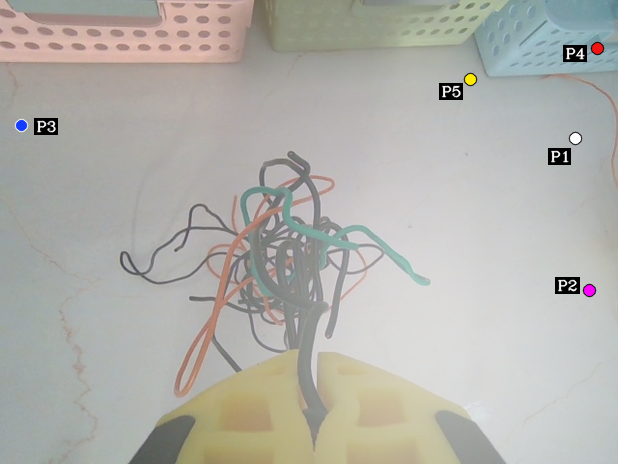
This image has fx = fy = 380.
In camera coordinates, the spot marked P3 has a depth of 0.27 metres.
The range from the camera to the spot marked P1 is 0.38 metres.
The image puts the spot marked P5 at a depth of 0.37 metres.
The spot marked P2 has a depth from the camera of 0.34 metres.
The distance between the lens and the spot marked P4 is 0.34 metres.
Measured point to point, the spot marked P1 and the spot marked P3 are 0.49 metres apart.
